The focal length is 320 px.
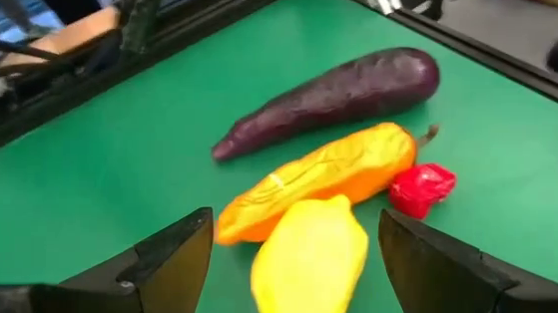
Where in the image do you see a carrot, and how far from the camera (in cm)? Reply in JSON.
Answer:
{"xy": [321, 175], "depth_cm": 17.8}

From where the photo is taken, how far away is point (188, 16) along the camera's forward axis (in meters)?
0.340

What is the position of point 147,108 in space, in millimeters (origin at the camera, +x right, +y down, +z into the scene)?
(-117, -43, 284)

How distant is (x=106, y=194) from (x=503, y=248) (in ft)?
0.835

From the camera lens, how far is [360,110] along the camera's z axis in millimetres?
215

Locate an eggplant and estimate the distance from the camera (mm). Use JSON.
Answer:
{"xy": [331, 99], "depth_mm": 211}

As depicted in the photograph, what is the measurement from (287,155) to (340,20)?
0.165 meters

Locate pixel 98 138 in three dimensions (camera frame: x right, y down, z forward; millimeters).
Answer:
(-155, -16, 271)

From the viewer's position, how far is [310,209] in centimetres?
14.9

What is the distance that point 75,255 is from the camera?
206 mm

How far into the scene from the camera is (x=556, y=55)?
54.1 cm

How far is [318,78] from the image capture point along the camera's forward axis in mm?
219

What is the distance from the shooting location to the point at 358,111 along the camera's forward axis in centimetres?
21.6

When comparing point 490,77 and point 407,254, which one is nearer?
point 407,254

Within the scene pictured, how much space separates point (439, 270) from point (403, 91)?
0.159 m

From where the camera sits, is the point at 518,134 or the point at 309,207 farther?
the point at 518,134

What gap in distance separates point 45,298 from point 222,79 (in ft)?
0.890

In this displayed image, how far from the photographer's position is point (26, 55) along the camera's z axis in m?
0.310

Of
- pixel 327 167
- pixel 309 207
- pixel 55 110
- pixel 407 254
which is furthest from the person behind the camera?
pixel 55 110
